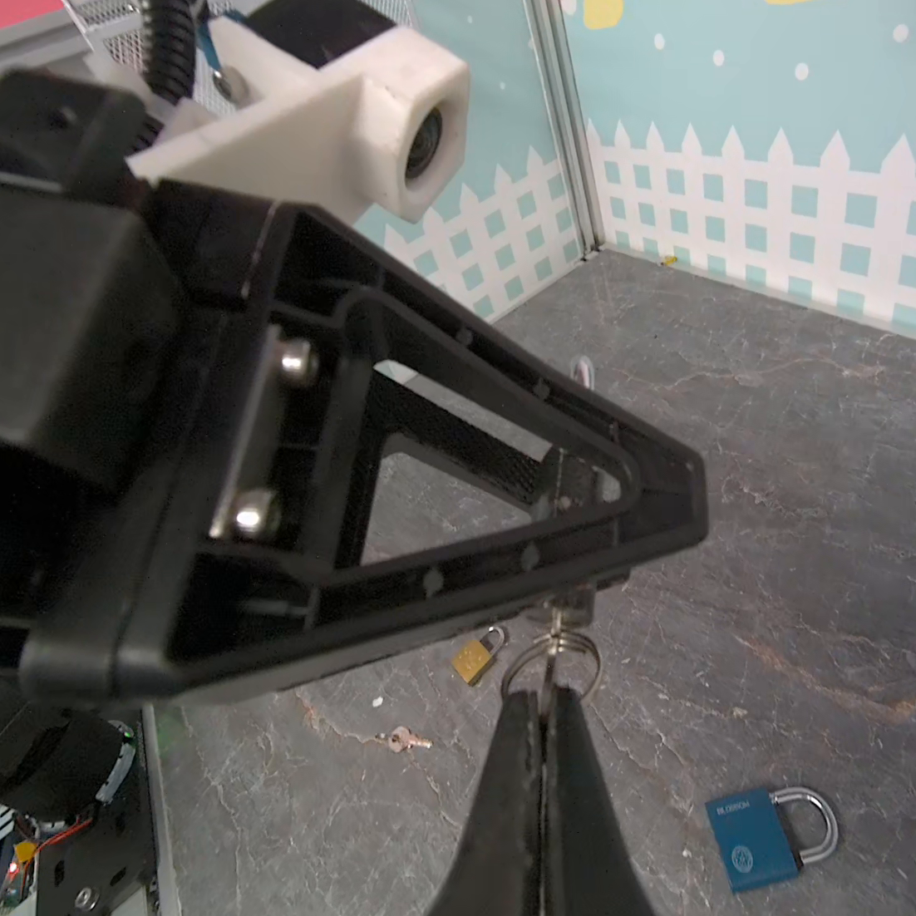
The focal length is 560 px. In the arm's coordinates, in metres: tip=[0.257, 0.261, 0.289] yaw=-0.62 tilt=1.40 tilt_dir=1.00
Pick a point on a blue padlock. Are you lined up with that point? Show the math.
Blue padlock: at (768, 834)
Spot straight below the gripper: (535, 731)
Offset right in the image ≈ 0.057 m
Offset up in the image ≈ 0.063 m (measured in the arm's xy plane; from this camera angle, the point appears below the landing spot)
Image right, in the arm's axes = (cos(yaw), sin(yaw)) = (cos(-0.62), sin(-0.62)) = (0.814, -0.581)
Image up, in the arm's axes = (-sin(yaw), cos(yaw)) = (0.581, 0.814)
Move = offset right × image right + offset up × image up = 0.057 × (0.814, -0.581) + 0.063 × (0.581, 0.814) = (0.083, 0.018) m
Target = tip + move = (0.257, 0.261) + (0.083, 0.018) = (0.340, 0.279) m
Distance to move = √(0.083² + 0.018²) = 0.085 m
Lined up (within 0.02 m)? 0.085 ≥ 0.02, so no
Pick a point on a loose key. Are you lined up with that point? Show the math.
Loose key: at (404, 740)
Spot straight below the gripper: (535, 731)
Offset right in the image ≈ -0.164 m
Offset up in the image ≈ 0.138 m
Image right, in the arm's axes = (cos(yaw), sin(yaw)) = (cos(-0.62), sin(-0.62)) = (0.814, -0.581)
Image up, in the arm's axes = (-sin(yaw), cos(yaw)) = (0.581, 0.814)
Move = offset right × image right + offset up × image up = -0.164 × (0.814, -0.581) + 0.138 × (0.581, 0.814) = (-0.053, 0.208) m
Target = tip + move = (0.257, 0.261) + (-0.053, 0.208) = (0.204, 0.469) m
Distance to move = √((-0.053)² + 0.208²) = 0.215 m
Lined up (within 0.02 m)? 0.215 ≥ 0.02, so no
